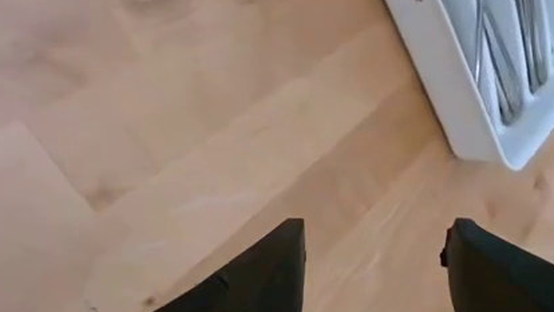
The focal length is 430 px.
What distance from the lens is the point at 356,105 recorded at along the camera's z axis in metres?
0.28

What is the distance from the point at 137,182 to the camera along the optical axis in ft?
0.67

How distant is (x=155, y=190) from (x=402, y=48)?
19.7 cm

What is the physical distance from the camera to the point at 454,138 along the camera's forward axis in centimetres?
30.9

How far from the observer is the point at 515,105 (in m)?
0.34

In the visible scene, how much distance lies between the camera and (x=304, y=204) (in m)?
0.25

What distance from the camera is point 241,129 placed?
0.23 meters

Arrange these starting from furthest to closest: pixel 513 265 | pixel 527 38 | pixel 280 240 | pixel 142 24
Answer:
pixel 527 38
pixel 142 24
pixel 280 240
pixel 513 265

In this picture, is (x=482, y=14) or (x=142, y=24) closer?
(x=142, y=24)

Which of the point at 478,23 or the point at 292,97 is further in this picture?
the point at 478,23

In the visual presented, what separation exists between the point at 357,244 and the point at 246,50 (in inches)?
5.21

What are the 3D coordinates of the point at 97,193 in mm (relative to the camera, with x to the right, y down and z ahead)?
(-75, 16, 196)

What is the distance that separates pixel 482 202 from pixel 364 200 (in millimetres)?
129

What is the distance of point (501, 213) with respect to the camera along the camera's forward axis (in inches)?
13.67

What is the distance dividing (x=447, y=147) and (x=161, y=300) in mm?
228

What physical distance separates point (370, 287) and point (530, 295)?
21.3 centimetres

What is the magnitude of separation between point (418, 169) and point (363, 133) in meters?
0.06

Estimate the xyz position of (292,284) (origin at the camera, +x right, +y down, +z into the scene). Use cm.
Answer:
(0.3, 2.6, 8.7)

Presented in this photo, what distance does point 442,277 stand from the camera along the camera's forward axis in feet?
0.99

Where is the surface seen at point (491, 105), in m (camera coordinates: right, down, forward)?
(0.169, -0.041, 0.323)

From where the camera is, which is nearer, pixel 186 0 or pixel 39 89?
pixel 39 89

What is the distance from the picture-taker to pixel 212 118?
0.743 feet

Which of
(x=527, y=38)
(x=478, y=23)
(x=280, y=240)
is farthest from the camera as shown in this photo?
(x=527, y=38)
